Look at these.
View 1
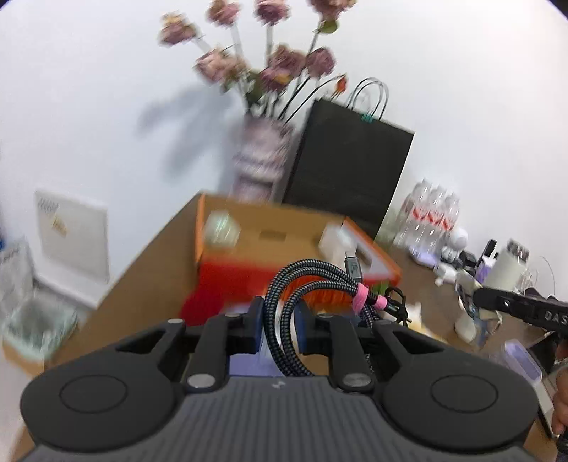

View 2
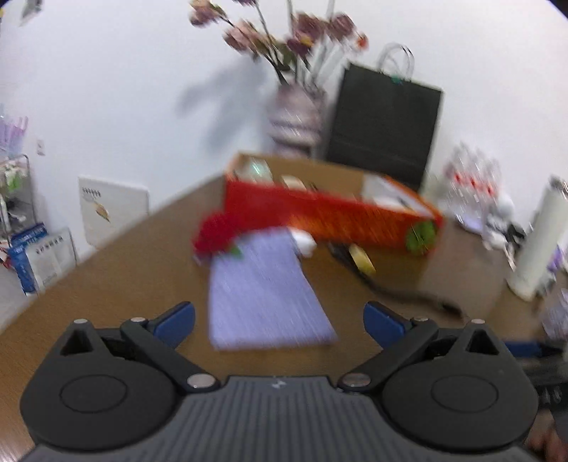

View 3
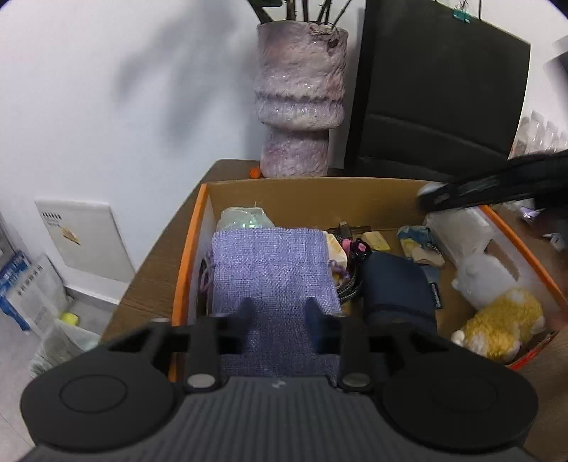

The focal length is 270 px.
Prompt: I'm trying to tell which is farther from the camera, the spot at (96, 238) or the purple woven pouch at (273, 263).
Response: the spot at (96, 238)

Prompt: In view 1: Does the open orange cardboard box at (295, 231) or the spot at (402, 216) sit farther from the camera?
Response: the spot at (402, 216)

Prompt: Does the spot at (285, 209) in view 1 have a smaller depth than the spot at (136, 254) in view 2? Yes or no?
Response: no

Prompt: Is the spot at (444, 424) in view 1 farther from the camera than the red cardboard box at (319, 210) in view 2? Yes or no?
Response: no

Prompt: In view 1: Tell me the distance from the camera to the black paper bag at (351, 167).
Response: 0.608 m

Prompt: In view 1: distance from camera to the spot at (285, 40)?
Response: 0.558 m

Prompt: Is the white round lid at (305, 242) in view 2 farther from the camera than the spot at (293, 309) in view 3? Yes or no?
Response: yes

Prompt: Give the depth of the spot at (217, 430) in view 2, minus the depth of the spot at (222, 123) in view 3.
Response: -0.414 m

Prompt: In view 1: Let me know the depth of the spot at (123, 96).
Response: 0.619 m

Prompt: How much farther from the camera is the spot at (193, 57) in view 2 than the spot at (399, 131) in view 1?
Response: 0.092 m

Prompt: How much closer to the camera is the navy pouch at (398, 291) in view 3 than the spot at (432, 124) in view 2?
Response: 0.318 m

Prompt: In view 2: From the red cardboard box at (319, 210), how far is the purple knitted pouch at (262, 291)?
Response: 0.140 m

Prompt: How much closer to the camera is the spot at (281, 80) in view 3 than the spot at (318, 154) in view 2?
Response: 0.402 m

